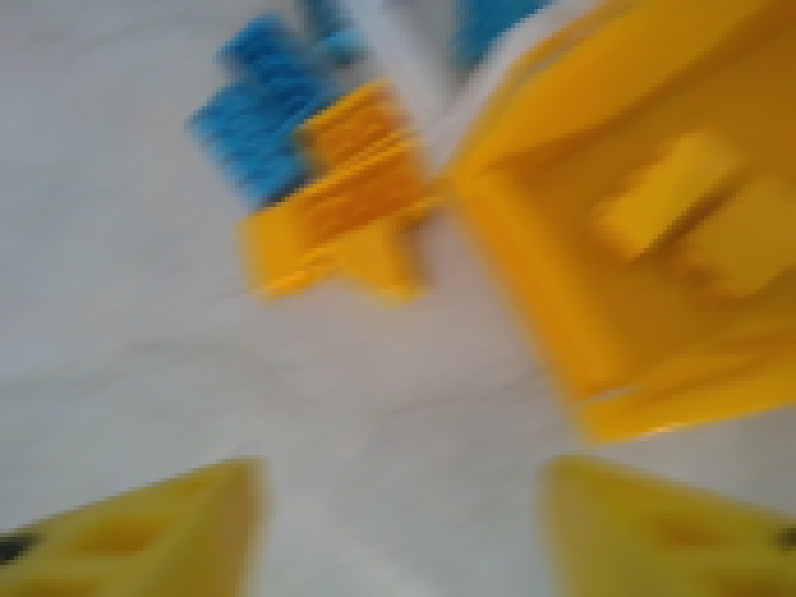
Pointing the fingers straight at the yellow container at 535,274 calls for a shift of 51 mm right and 2 mm up.
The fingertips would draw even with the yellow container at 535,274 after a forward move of 98 mm.
